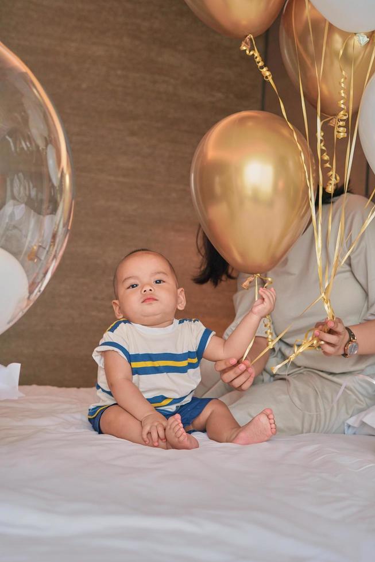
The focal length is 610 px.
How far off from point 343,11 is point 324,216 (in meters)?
0.75

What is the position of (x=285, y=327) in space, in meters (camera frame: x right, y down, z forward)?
(0.29, 0.14, 1.83)

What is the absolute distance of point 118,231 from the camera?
3617 millimetres

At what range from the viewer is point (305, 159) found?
1.31 meters

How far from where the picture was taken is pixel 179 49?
12.3 ft

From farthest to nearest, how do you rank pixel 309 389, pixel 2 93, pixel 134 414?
pixel 309 389
pixel 134 414
pixel 2 93

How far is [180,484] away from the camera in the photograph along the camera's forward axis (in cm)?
94

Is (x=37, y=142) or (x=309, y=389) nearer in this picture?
(x=37, y=142)

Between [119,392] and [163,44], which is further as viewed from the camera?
[163,44]

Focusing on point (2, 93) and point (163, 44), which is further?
point (163, 44)

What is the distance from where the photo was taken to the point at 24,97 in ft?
2.90

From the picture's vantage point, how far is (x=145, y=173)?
3.68 metres

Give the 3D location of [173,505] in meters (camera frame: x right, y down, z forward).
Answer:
(-0.02, 0.31, 0.84)

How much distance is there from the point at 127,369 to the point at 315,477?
0.57 m

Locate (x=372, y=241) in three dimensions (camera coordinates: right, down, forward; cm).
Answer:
(50, -11, 166)

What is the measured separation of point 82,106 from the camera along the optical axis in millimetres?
3582

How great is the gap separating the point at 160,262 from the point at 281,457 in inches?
25.0

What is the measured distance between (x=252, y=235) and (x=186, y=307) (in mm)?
2467

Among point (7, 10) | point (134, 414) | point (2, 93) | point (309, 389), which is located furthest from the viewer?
point (7, 10)

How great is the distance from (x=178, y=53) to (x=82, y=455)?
3.17 meters

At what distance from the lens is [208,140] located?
132 cm

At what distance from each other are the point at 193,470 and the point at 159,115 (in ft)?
9.87

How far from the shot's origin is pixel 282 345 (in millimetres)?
1839
